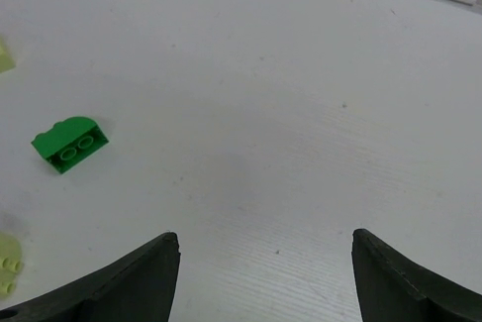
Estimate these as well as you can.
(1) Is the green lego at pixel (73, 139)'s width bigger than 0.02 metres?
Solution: Yes.
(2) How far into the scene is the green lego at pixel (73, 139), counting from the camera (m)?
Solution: 0.302
